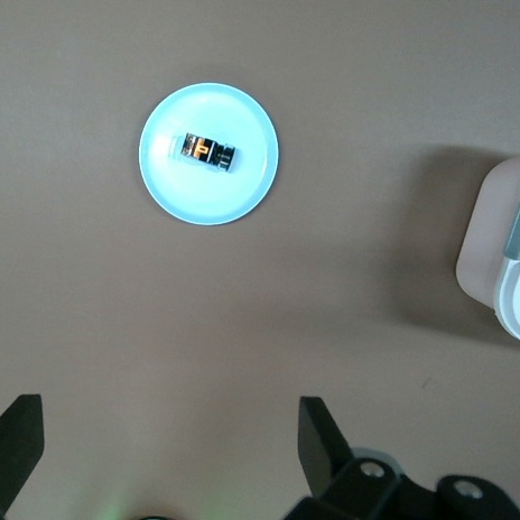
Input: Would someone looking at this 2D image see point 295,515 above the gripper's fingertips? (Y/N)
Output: N
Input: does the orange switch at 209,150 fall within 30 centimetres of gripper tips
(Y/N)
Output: N
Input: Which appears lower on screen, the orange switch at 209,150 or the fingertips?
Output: the fingertips
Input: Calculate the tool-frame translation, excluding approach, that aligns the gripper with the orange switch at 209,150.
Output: right: 2.3 centimetres / up: 16.2 centimetres
